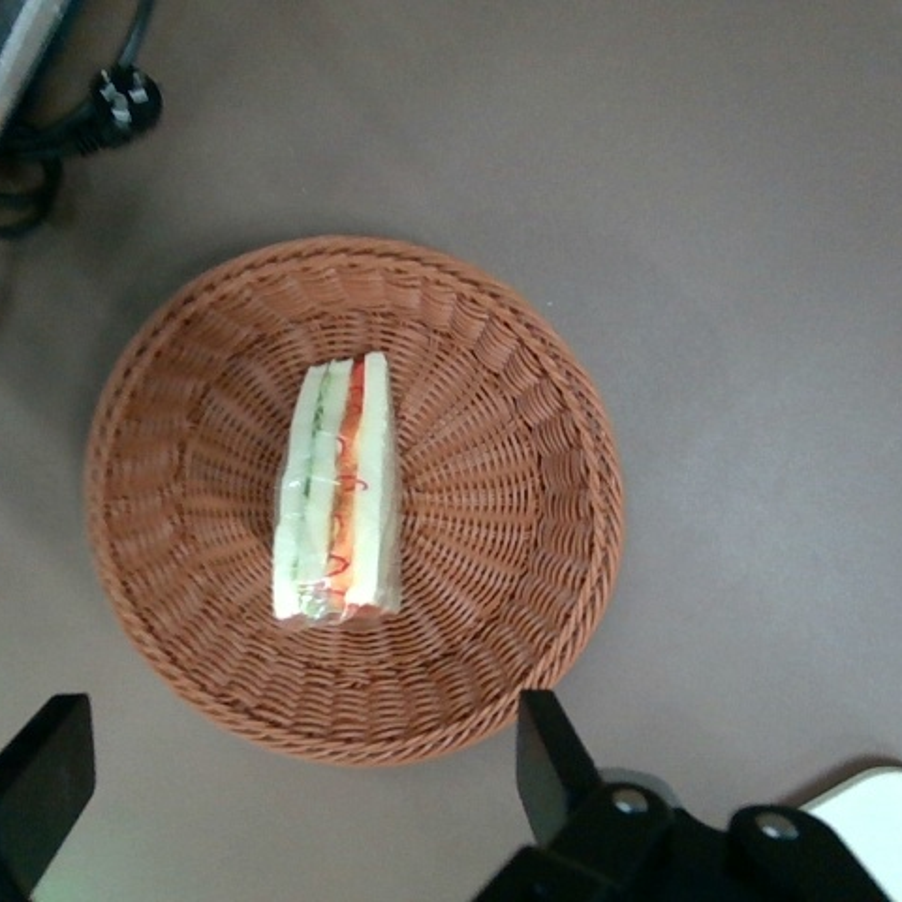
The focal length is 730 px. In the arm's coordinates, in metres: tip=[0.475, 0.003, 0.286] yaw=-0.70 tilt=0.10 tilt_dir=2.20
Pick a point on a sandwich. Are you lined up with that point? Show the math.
Sandwich: at (339, 491)
Spot straight below the gripper: (420, 487)
Offset right in the image ~ -0.035 m
Offset up in the image ~ 0.011 m
Image right, in the arm's axes = (cos(yaw), sin(yaw)) = (cos(-0.70), sin(-0.70)) = (0.765, -0.644)
Image up, in the arm's axes = (-sin(yaw), cos(yaw)) = (0.644, 0.765)
Move = offset right * image right + offset up * image up = -0.035 * (0.765, -0.644) + 0.011 * (0.644, 0.765) = (-0.020, 0.031) m
Target = tip + move = (0.475, 0.003) + (-0.020, 0.031) = (0.455, 0.034) m
Distance to move = sqrt((-0.020)**2 + 0.031**2) = 0.037 m
Lined up (within 0.02 m)? 0.037 >= 0.02, so no
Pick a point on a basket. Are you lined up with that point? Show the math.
Basket: at (528, 562)
Spot straight below the gripper: (420, 487)
Offset right in the image ~ 0.062 m
Offset up in the image ~ -0.046 m
Image right, in the arm's axes = (cos(yaw), sin(yaw)) = (cos(-0.70), sin(-0.70)) = (0.765, -0.644)
Image up, in the arm's axes = (-sin(yaw), cos(yaw)) = (0.644, 0.765)
Move = offset right * image right + offset up * image up = 0.062 * (0.765, -0.644) + (-0.046) * (0.644, 0.765) = (0.018, -0.075) m
Target = tip + move = (0.475, 0.003) + (0.018, -0.075) = (0.493, -0.072) m
Distance to move = sqrt(0.018**2 + (-0.075)**2) = 0.077 m
Lined up (within 0.02 m)? 0.077 >= 0.02, so no
